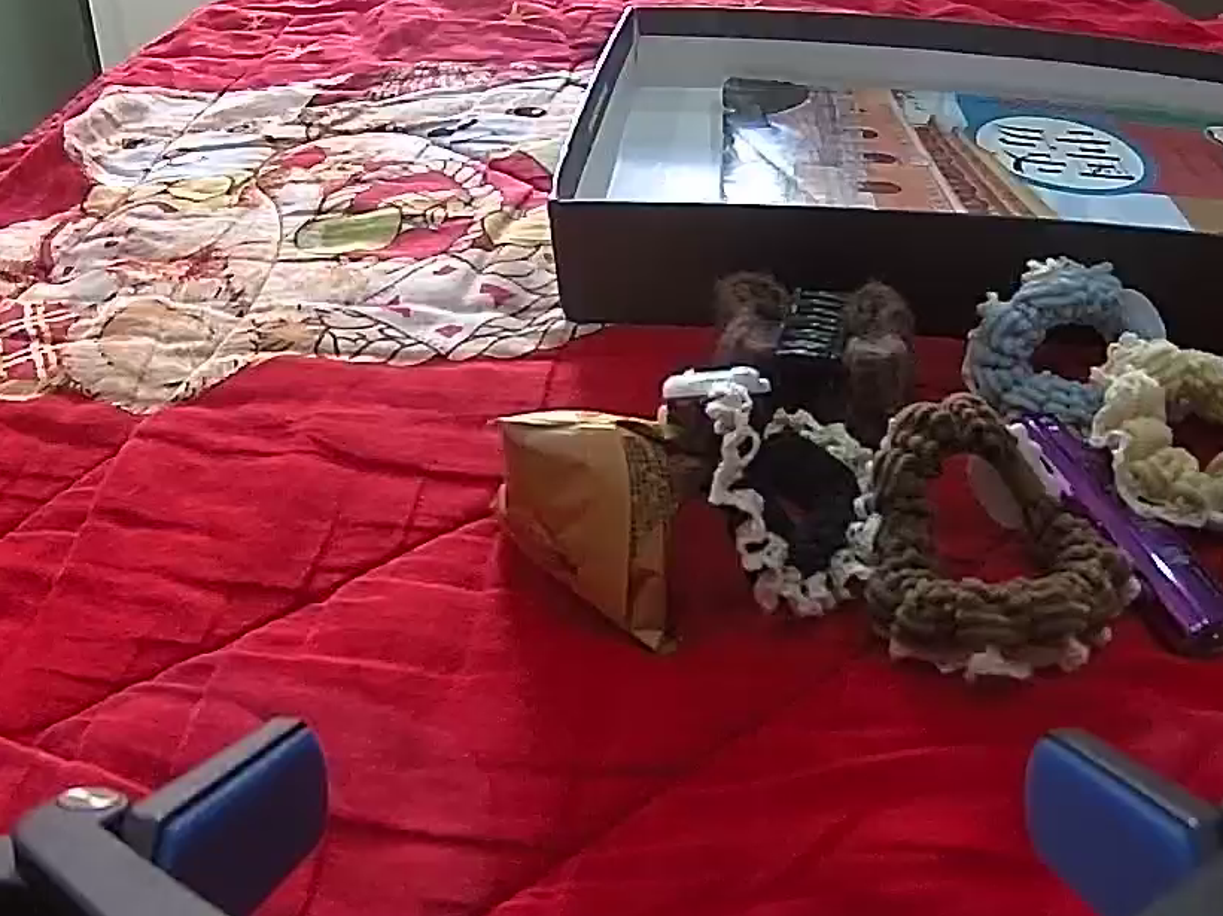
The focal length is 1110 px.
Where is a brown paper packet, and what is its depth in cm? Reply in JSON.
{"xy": [589, 496], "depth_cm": 22.0}
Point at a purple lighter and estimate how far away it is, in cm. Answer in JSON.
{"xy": [1192, 611], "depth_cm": 22.5}
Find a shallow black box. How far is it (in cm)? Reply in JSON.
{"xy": [638, 261], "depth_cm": 31.8}
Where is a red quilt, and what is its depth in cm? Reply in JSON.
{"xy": [26, 571], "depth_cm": 24.6}
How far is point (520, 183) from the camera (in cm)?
41.4
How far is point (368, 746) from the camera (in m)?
0.21
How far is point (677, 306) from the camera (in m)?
0.33
